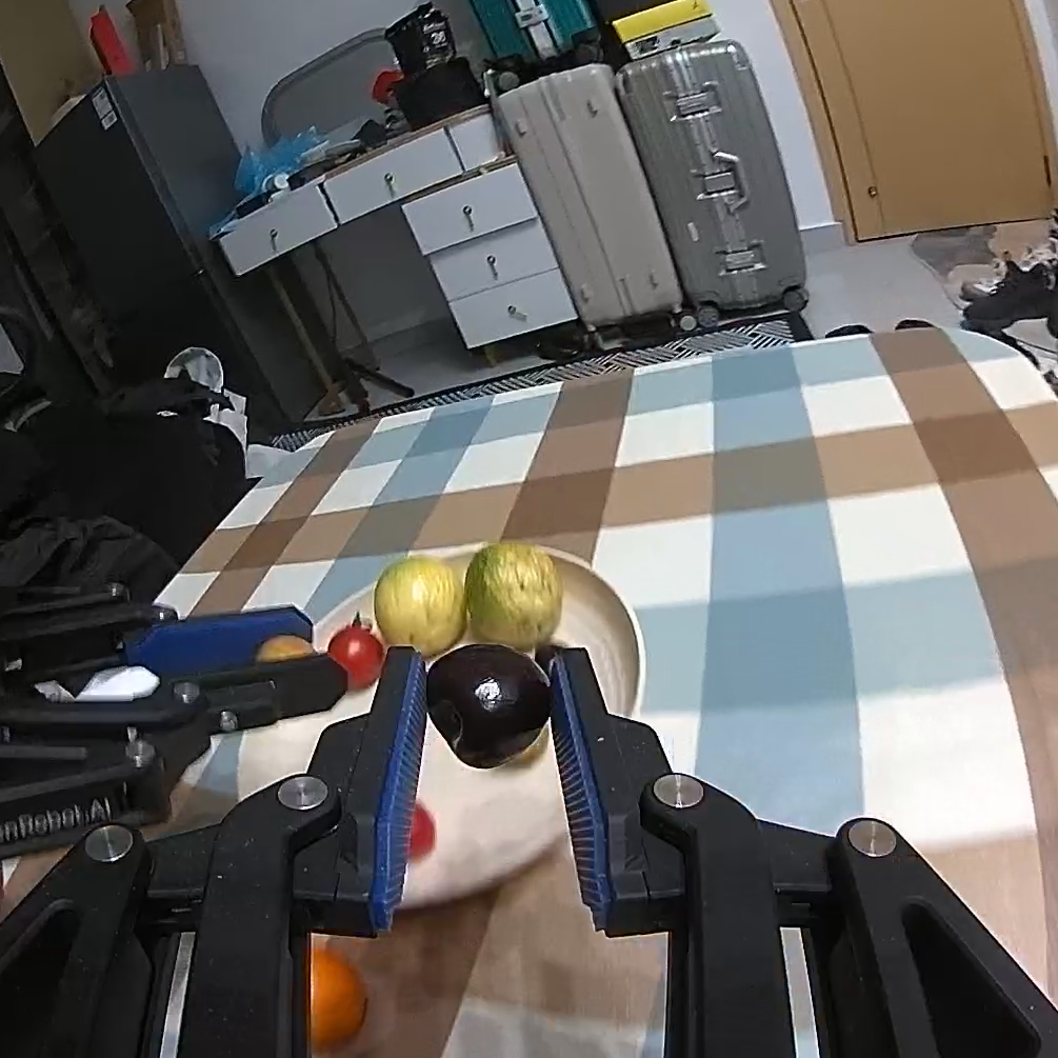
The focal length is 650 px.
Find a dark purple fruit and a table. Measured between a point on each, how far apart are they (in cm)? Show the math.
Dark purple fruit: pixel (490, 704), depth ≈ 12.3 cm
Table: pixel (824, 544), depth ≈ 30.0 cm
Gap in the image plane ≈ 17.6 cm
Depth gap = 30.0 - 12.3 = 17.7 cm
Distance = √(gap in the image plane² + depth gap²) = √(17.6² + 17.7²) = 25.0 cm
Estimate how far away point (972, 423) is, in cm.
31.7
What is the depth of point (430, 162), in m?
1.777
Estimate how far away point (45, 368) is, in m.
2.519
